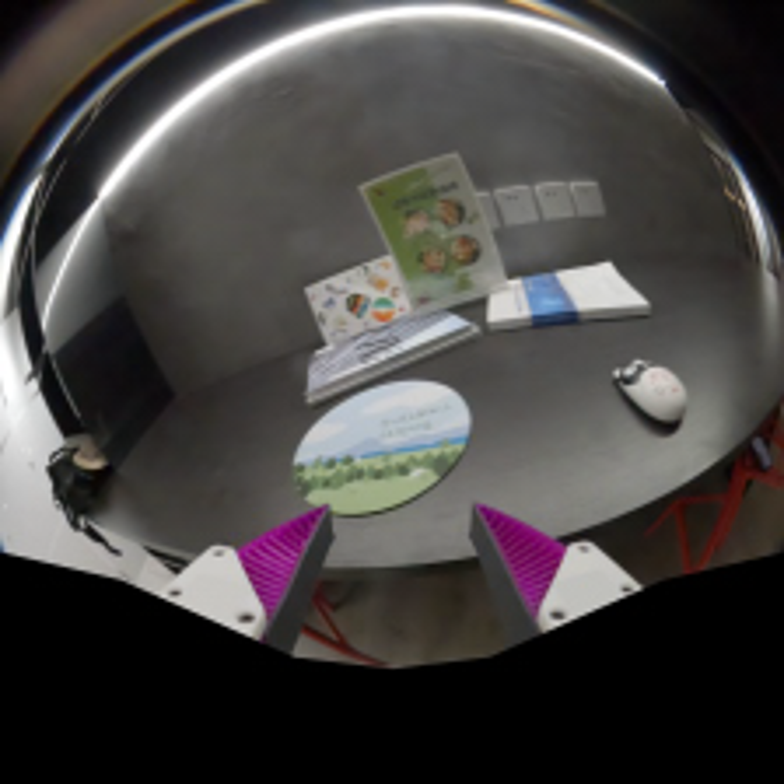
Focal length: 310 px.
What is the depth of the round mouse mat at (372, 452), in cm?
34.8
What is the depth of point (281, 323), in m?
0.757
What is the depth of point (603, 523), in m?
0.169
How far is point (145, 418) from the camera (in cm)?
105.6
